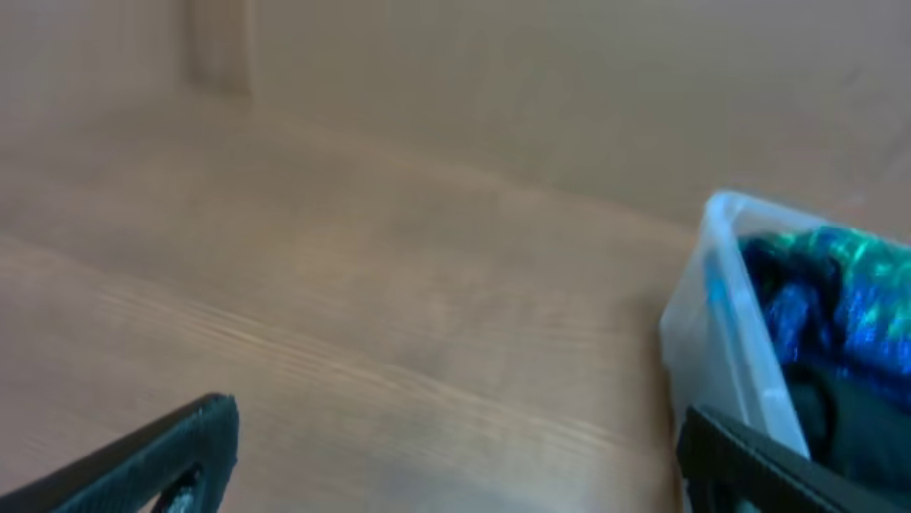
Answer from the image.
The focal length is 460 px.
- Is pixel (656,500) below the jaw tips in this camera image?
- Yes.
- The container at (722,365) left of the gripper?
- No.
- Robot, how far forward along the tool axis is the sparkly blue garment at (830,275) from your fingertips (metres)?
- The sparkly blue garment at (830,275): 0.193 m.
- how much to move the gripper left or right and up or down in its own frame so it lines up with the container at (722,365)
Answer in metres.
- Move the gripper 0.175 m right and 0.124 m down.
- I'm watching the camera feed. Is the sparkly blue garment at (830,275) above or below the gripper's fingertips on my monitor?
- The sparkly blue garment at (830,275) appears above the gripper's fingertips in the image.
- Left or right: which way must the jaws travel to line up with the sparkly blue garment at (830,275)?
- From what I can see, right.
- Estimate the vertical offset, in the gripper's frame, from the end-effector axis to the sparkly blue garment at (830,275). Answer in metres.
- It's 0.070 m down in the gripper's frame.
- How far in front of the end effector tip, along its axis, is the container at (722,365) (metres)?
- 0.170 m from the fingertips.
